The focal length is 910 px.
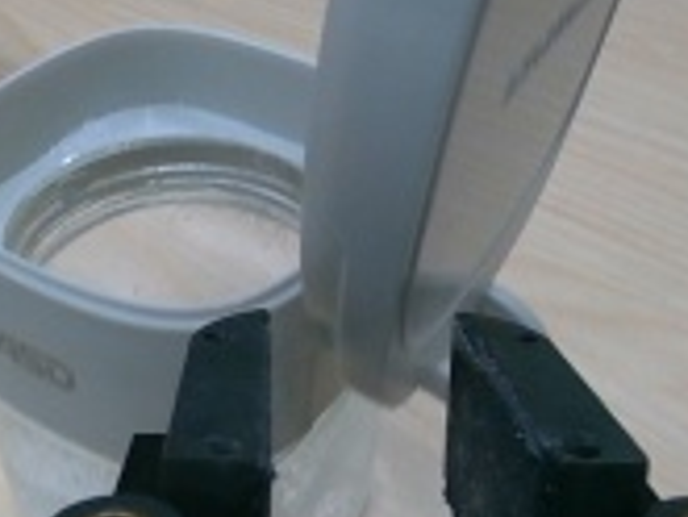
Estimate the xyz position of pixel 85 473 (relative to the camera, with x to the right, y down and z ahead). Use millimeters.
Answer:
(-46, 38, 157)

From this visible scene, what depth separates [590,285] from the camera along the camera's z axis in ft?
0.952

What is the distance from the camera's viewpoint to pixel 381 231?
0.093m

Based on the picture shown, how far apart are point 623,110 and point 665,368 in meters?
0.139

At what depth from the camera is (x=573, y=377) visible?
0.296 ft

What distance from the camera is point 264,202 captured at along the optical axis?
7.69 inches

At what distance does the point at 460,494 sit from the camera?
3.91 inches

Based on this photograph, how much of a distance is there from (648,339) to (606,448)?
0.684 ft

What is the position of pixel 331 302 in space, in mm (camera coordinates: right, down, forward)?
(-2, 5, 103)

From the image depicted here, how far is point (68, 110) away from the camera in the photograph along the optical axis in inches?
6.97

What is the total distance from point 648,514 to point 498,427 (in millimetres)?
17

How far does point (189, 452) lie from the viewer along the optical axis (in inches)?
2.86

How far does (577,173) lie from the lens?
0.336 m

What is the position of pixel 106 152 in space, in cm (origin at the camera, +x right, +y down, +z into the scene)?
(-4.8, -2.1, 18.0)

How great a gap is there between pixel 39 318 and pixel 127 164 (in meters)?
0.067

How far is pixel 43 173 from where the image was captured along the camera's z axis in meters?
0.172
